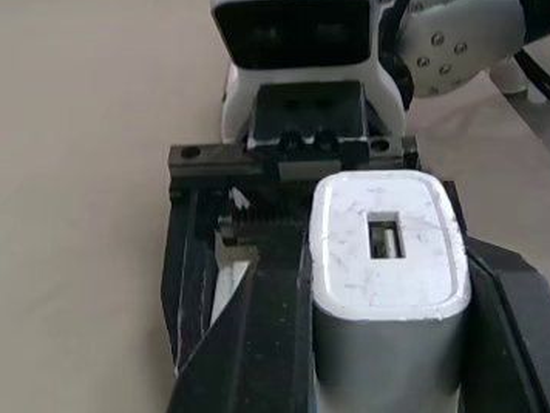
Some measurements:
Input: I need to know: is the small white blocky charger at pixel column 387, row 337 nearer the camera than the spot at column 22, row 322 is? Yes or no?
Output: yes
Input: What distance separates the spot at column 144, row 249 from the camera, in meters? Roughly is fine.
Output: approx. 0.26 metres
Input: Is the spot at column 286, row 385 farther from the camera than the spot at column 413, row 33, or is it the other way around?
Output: the spot at column 413, row 33
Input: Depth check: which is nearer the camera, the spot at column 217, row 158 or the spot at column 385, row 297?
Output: the spot at column 385, row 297
